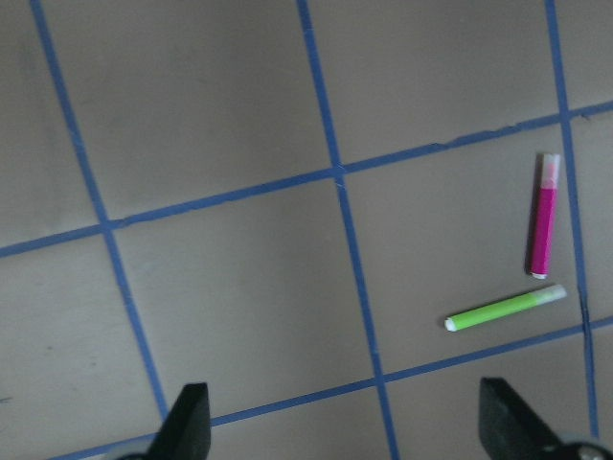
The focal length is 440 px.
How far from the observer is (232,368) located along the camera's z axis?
0.486 metres

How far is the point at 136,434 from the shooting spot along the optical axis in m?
0.493

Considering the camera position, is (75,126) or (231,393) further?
(231,393)

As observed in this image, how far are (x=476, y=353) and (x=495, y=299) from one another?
0.217 feet

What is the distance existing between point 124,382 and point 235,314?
143 millimetres

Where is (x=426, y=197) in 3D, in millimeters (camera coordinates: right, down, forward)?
(120, -30, 464)

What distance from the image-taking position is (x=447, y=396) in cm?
51.1

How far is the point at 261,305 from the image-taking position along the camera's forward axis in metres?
0.474

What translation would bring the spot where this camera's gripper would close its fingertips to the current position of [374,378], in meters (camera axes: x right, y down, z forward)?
(0.060, 0.110, 0.340)

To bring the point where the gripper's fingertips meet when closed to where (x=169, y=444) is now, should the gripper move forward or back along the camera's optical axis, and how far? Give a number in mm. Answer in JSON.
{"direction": "back", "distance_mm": 50}

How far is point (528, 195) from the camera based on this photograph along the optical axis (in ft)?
1.543

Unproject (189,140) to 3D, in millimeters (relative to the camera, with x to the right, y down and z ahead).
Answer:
(-121, -85, 436)

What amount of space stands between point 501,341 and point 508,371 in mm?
39

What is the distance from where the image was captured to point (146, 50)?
417 mm

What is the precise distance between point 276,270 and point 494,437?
13.66 inches

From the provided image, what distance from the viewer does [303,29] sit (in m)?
0.423

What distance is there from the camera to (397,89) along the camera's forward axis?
17.33 inches

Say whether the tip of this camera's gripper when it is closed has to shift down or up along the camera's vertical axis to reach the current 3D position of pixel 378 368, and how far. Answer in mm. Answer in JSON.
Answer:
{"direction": "down", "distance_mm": 99}

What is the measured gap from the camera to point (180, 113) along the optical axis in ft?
1.411

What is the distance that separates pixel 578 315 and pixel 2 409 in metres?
0.648

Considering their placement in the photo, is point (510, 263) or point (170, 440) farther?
point (510, 263)

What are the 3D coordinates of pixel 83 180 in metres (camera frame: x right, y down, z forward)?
(-0.225, -0.046, 0.436)

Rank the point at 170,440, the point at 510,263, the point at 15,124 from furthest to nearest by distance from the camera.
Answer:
the point at 510,263 > the point at 15,124 > the point at 170,440

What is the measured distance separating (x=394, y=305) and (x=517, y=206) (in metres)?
0.169

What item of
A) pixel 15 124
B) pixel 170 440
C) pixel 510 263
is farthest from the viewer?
pixel 510 263

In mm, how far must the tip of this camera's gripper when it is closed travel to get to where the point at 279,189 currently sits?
311

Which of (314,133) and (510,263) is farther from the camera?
(510,263)
